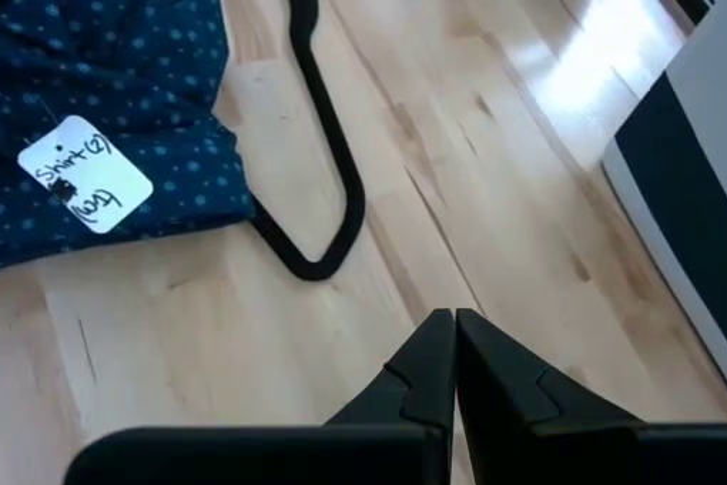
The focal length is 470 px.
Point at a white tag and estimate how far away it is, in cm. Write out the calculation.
Location: (86, 174)
Edges: (60, 199), (113, 144)
Apparent size = √((113 - 60)² + (199 - 144)²) = 76 px
Actual size ≈ 3.5 cm
Distance = focal length × actual size / apparent size = 470 × 3.5 / 76 = 21.6 cm
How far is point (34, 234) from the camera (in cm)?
22.2
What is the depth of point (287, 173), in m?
0.307
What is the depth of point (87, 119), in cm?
22.6
